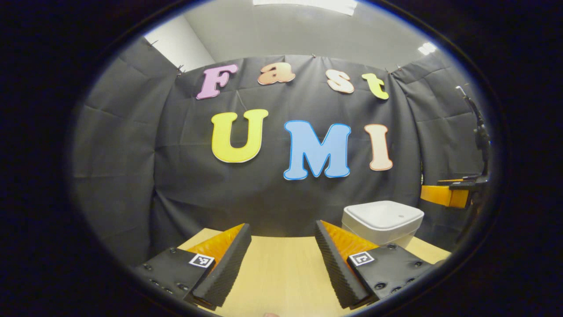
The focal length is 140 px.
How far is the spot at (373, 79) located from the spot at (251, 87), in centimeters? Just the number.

72.8

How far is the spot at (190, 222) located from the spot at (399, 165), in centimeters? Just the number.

115.1

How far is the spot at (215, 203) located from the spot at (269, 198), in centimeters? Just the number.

26.7

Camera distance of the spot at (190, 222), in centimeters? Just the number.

60.0

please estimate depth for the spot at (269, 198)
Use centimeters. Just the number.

59.8

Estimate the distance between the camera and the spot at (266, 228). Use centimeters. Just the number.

59.4

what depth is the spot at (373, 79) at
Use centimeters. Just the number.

57.3

